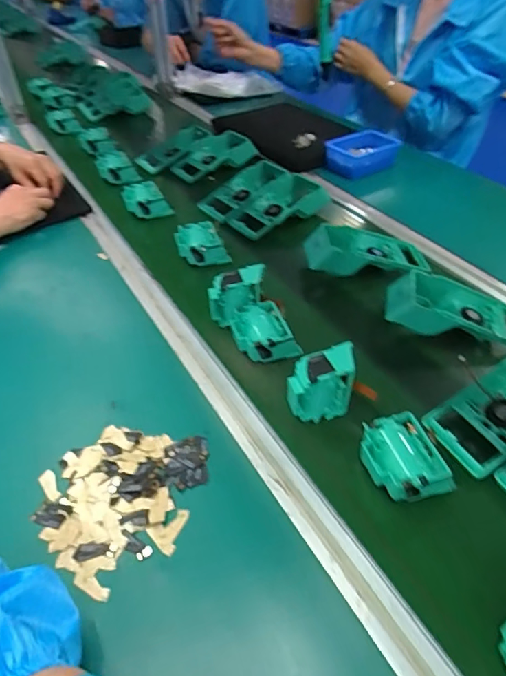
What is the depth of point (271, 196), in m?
0.838
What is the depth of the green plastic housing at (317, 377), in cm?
49.4
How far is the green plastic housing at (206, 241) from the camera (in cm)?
73.8
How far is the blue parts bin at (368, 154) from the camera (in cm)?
101.3
